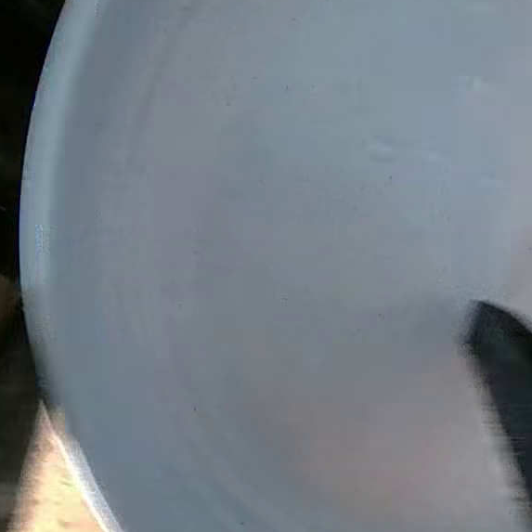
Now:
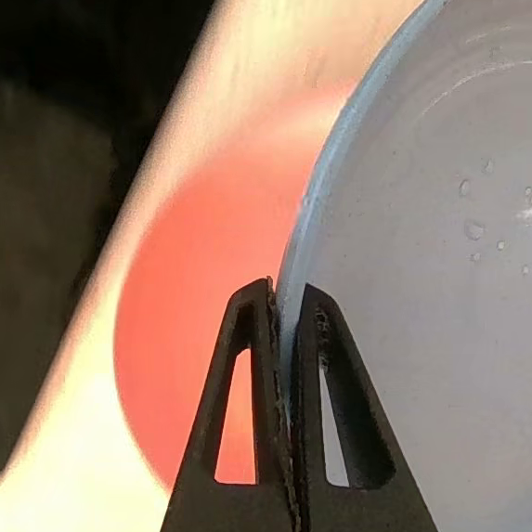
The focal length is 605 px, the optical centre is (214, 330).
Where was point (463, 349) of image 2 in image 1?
out of view
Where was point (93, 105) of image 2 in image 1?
out of view
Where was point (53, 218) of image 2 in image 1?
out of view
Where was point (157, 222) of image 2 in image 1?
out of view
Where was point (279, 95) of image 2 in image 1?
out of view
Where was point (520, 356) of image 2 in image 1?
out of view
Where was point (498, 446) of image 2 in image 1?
out of view
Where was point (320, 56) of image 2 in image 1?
out of view
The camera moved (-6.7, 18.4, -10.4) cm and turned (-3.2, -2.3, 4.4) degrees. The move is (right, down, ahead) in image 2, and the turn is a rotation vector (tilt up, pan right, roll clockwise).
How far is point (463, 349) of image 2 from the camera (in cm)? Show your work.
Same point in image 1: out of view, so can't triangulate
Depth by eye ≈ 18.2 cm
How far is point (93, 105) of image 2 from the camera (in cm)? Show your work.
Same point in image 1: out of view, so can't triangulate
Depth by eye ≈ 23.2 cm
